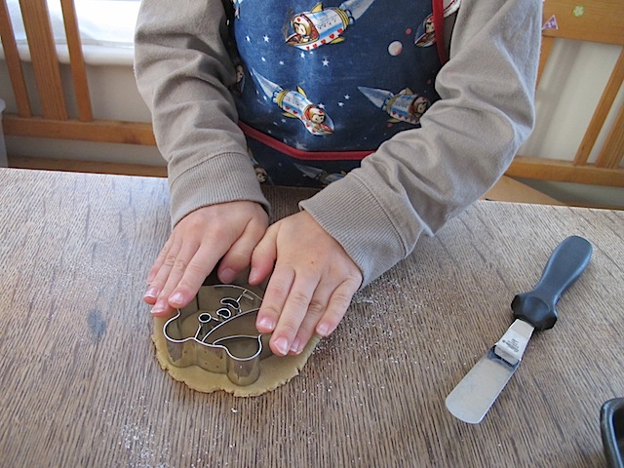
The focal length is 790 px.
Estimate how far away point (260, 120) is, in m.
0.891
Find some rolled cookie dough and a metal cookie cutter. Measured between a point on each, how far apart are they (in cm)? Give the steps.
Rolled cookie dough: pixel (220, 381), depth ≈ 60.1 cm
Metal cookie cutter: pixel (219, 333), depth ≈ 61.8 cm
Gap in the image plane ≈ 3.4 cm
Depth gap = 61.8 - 60.1 = 1.7 cm
Distance = √(gap in the image plane² + depth gap²) = √(3.4² + 1.7²) = 3.8 cm
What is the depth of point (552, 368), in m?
0.632
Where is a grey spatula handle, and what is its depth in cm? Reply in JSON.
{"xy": [553, 283], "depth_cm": 70.0}
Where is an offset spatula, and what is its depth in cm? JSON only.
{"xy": [519, 331], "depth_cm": 65.2}
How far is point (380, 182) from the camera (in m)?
0.695
